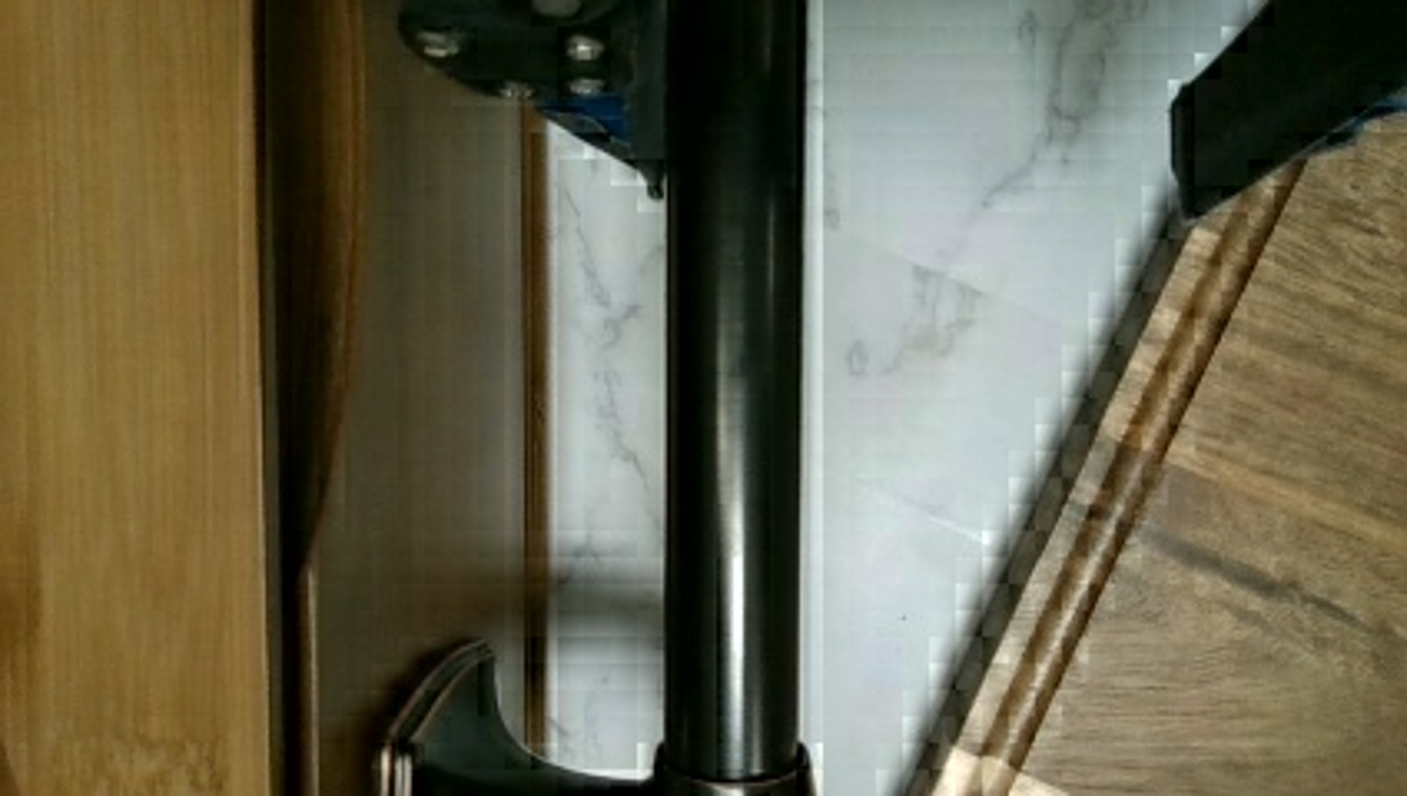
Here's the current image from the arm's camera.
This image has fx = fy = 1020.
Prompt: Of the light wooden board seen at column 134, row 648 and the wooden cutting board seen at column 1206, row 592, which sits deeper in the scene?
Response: Looks like the wooden cutting board.

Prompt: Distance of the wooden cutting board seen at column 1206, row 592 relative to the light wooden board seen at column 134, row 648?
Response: Roughly 19.5 centimeters.

